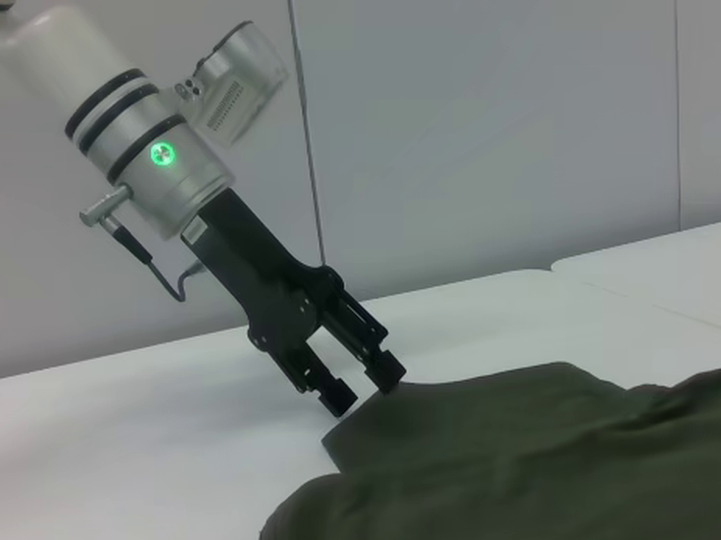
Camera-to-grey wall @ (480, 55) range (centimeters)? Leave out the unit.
87.1
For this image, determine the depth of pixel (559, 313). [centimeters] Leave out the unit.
76.8
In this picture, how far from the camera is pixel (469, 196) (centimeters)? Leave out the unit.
90.3
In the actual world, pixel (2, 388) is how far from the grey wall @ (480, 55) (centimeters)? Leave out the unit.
50.3
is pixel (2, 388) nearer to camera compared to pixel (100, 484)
No.
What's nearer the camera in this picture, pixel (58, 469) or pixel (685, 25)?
pixel (58, 469)
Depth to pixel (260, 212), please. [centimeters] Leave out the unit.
83.5
